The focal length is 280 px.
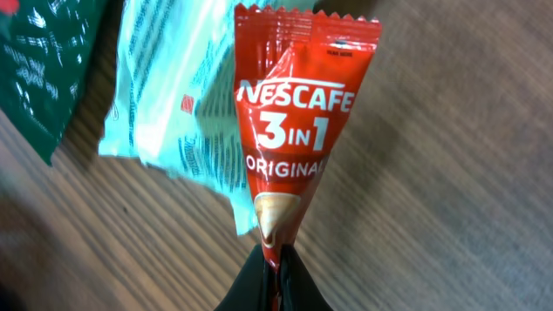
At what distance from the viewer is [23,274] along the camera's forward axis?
0.661ft

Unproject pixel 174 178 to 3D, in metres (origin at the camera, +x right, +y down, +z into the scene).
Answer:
(-0.053, 0.012, 0.147)

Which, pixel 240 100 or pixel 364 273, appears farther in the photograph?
pixel 364 273

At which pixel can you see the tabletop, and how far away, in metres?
(452, 173), 0.110 metres

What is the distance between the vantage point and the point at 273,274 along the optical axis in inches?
3.00

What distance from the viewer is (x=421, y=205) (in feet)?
0.380

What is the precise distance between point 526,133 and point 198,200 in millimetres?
141

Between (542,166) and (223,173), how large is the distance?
115 millimetres

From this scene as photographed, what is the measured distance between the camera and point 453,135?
0.108 metres

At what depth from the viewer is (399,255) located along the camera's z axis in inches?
4.82

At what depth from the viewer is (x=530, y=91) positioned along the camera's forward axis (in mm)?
99

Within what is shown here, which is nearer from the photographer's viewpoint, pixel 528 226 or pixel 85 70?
pixel 528 226

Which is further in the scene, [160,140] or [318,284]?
[318,284]

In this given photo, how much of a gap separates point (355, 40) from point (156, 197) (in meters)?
0.130

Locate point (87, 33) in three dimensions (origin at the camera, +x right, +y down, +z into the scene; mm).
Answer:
(-85, -55, 125)

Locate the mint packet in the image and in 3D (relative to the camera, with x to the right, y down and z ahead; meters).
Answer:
(174, 95), at (-0.034, -0.020, 0.093)

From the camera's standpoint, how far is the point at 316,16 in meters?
0.064

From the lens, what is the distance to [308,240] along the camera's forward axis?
13.3cm
